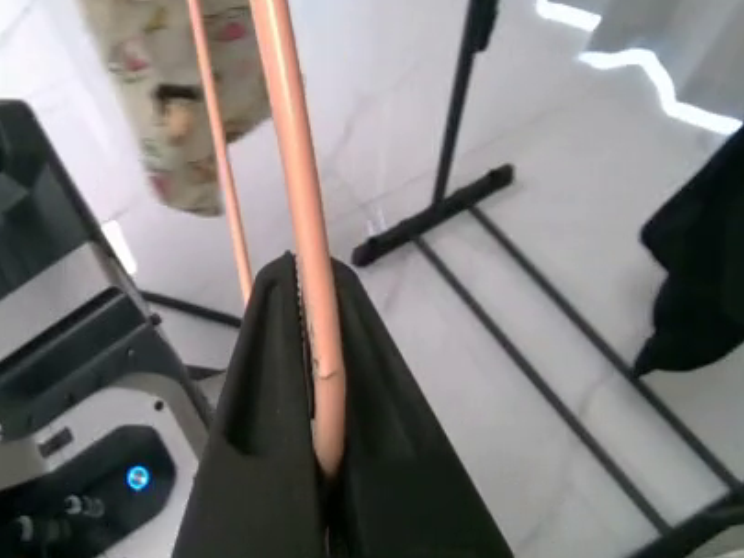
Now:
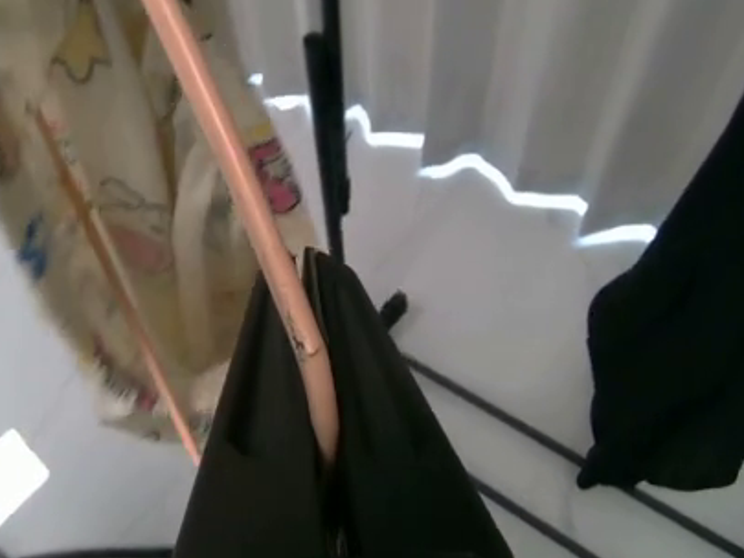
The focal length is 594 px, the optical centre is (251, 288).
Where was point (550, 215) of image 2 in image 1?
[701, 135]
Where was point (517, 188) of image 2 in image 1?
[679, 97]
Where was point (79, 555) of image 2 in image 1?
[152, 297]
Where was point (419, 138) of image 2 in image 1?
[595, 20]
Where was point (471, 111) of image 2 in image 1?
[665, 0]
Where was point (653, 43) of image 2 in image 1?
out of view
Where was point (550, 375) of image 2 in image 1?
[626, 283]
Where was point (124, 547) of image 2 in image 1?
[189, 302]
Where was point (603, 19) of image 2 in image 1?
out of view
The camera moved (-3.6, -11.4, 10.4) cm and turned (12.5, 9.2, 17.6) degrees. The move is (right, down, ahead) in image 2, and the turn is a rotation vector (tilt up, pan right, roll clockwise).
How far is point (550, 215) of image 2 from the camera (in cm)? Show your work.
In image 1: (701, 135)
Lens distortion: too large to triangulate
Estimated depth ≈ 137.3 cm
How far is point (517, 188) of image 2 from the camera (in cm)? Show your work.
In image 1: (679, 97)
Lens distortion: too large to triangulate
Estimated depth ≈ 141.3 cm
